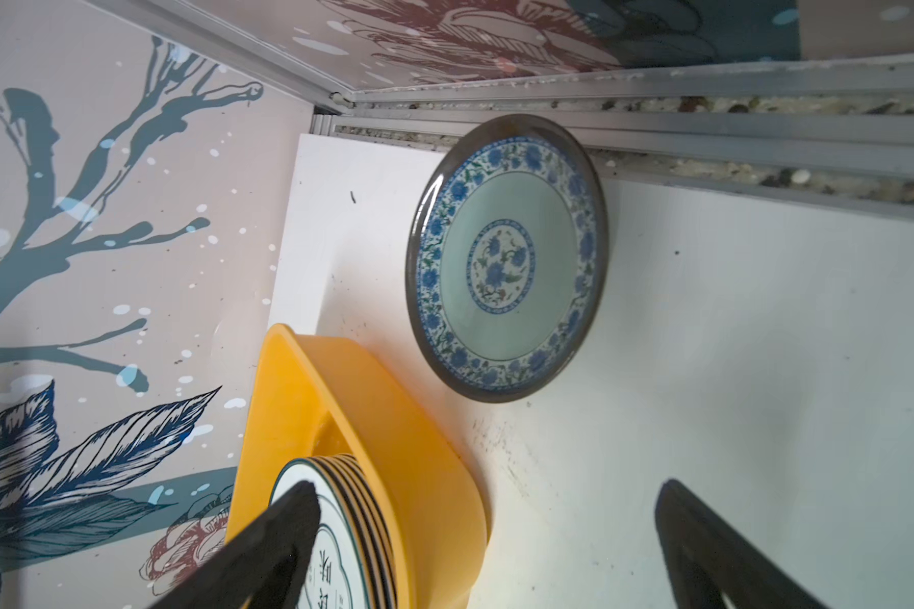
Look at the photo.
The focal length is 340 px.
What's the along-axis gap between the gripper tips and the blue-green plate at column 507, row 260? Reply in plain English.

That'd be 13.2cm.

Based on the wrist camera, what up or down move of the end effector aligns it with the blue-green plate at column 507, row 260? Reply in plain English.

1.7cm up.

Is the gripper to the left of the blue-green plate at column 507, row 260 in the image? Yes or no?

yes

